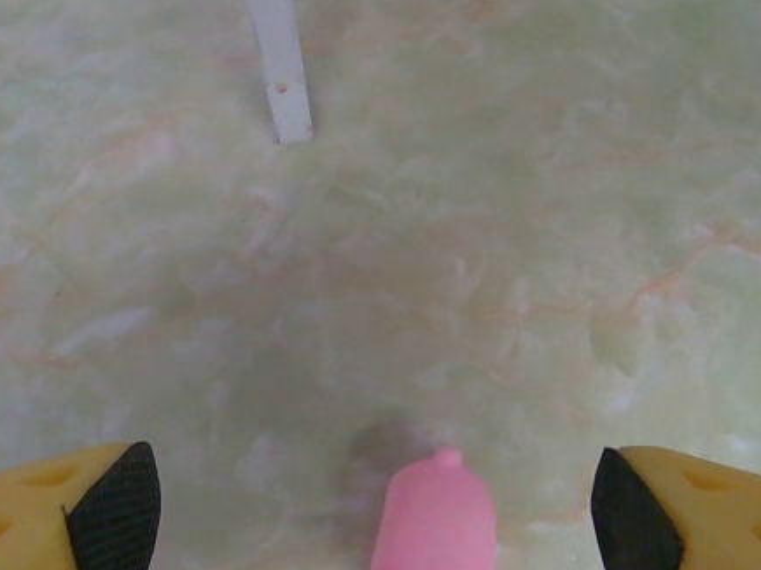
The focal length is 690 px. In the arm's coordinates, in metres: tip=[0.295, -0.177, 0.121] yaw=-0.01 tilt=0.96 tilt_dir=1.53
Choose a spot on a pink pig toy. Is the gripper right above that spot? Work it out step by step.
Pink pig toy: at (434, 546)
Spot straight below the gripper: (365, 495)
Error right in the picture: about 0.017 m
Error up in the picture: about -0.013 m
Picture right, in the arm's axes = (cos(yaw), sin(yaw)) = (cos(-0.01), sin(-0.01)) = (1.000, -0.010)
Picture up, in the arm's axes = (-sin(yaw), cos(yaw)) = (0.010, 1.000)
Move = error right * picture right + error up * picture up = 0.017 * (1.000, -0.010) + (-0.013) * (0.010, 1.000) = (0.017, -0.013) m
New position = tip + move = (0.295, -0.177) + (0.017, -0.013) = (0.312, -0.190) m
Length of the move = sqrt(0.017^2 + (-0.013)^2) = 0.021 m
Lined up (within 0.02 m)? 0.021 >= 0.02, so no
